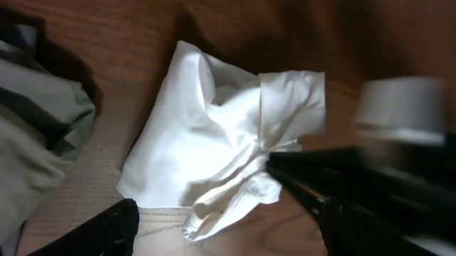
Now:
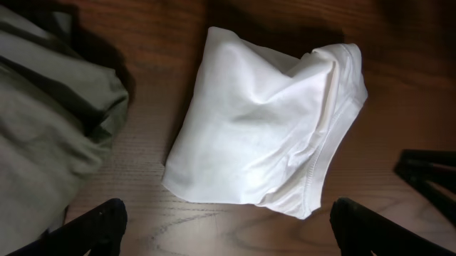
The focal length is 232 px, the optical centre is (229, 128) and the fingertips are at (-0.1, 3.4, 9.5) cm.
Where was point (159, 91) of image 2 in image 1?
[126, 104]
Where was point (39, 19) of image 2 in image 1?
[2, 32]
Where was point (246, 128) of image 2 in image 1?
[201, 138]
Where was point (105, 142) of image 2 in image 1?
[68, 155]
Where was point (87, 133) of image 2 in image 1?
[50, 146]
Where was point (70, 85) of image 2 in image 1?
[33, 98]
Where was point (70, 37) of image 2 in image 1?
[35, 49]
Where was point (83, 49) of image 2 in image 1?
[48, 62]
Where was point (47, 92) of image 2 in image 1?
[7, 106]
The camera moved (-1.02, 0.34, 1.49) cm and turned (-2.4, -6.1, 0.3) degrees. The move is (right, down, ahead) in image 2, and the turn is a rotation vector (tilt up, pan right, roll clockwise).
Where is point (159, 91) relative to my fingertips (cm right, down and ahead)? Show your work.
In image 1: (126, 104)
Lens distortion: small
Without the rotation = (126, 104) rotated by (2.4, 6.1, -0.3) degrees = (154, 96)
Disparity in x = 154 − 159 = -5 px, too small to triangulate
Depth ≈ 25.9 cm
Right of the camera = (x − centre x) × depth ÷ focal length = (159 − 229) × 25.9 ÷ 232 = -7.8 cm
Down from the camera = (y − centre y) × depth ÷ focal length = (91 − 128) × 25.9 ÷ 232 = -4.1 cm
From the fingertips = (right, down, depth) − fingertips = (-7.8, -4.1, 25.9) − (-0.1, 3.4, 9.5) = (-7.7, -7.5, 16.4) cm
If I closed now, would that point be between the fingertips? no
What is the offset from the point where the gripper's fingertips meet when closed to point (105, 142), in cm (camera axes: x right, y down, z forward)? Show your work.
In image 1: (68, 155)
Lens distortion: small
Without the rotation = (68, 155) rotated by (2.4, 6.1, -0.3) degrees = (103, 145)
Disparity in y = 145 − 142 = 3 px, too small to triangulate
Depth ≈ 20.5 cm
Right of the camera ≈ -11.1 cm
Down from the camera ≈ 1.3 cm
From the fingertips = (right, down, depth) − fingertips = (-11.1, 1.3, 20.5) − (-0.1, 3.4, 9.5) = (-11.0, -2.1, 11.0) cm
If I closed now, would that point be between the fingertips? no
